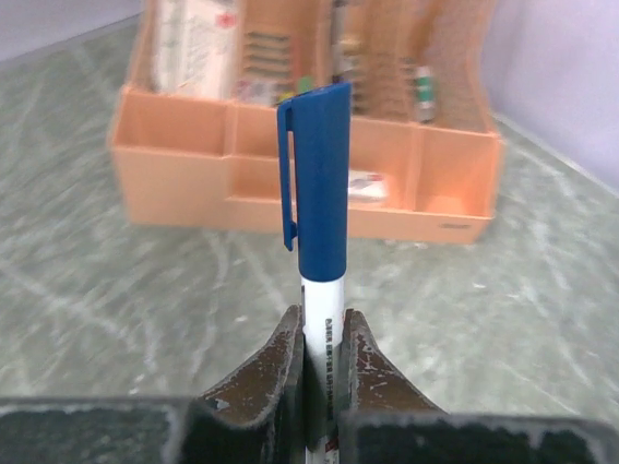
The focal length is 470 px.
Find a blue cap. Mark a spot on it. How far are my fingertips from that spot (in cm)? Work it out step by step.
Where the fingertips would meet: at (332, 320), depth ≈ 14.9 cm
Blue cap: at (312, 115), depth ≈ 8.7 cm
Ahead = object depth - fingertip depth = 8.7 - 14.9 = -6.2 cm
Right of the fingertips ≈ -0.1 cm
Down from the fingertips ≈ -4.5 cm
Straight-line distance = √(ahead² + right² + down²) = √((-6.2)² + (-0.1)² + (-4.5)²) = 7.7 cm
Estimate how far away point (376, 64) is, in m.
0.564
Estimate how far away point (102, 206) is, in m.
0.403
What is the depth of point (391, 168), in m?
0.453
